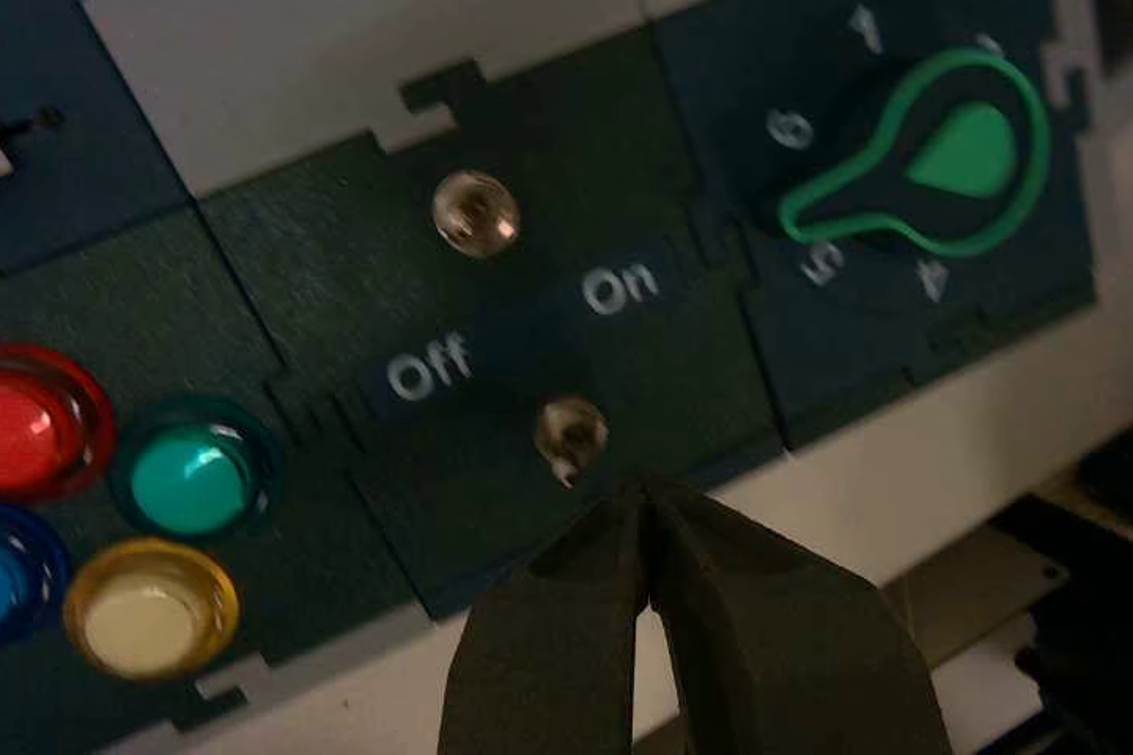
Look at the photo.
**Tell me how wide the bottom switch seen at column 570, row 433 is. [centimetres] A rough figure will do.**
Around 2 cm, I'd say.

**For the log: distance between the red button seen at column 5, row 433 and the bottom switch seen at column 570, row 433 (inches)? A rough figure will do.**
Around 4 in, point to point.

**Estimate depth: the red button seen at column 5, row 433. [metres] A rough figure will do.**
Roughly 0.13 m.

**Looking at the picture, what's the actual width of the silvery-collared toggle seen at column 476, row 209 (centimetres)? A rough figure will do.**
Something like 2 cm.

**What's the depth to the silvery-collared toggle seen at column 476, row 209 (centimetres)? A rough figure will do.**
Maybe 15 cm.

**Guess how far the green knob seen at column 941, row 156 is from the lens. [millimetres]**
Its depth is about 146 mm.

